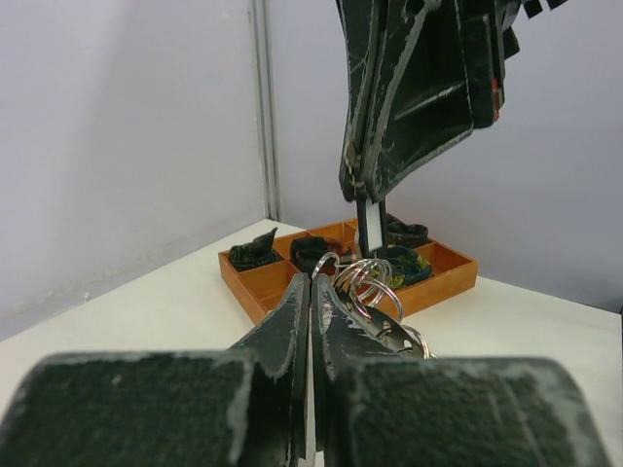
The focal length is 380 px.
(1) What's the depth to the spot at (570, 34)? Roughly is fine. Reply in plain English.
Solution: Somewhere near 52cm.
(2) Could you estimate how far the spot at (314, 253) is from the camera? Roughly is fine. Reply in plain English.
Solution: 61cm.
(3) Does the spot at (226, 401) appear closer to the camera than the spot at (524, 89) in this picture? (yes/no)
Solution: Yes.
(4) Hey, which is nearer the camera, the spot at (607, 64) or the spot at (178, 193)? Reply in plain English.
Solution: I'd say the spot at (607, 64).
(5) How far into the scene is the spot at (40, 190), counting from the camera? Roughly is fine. Reply in plain English.
Solution: Around 55cm.
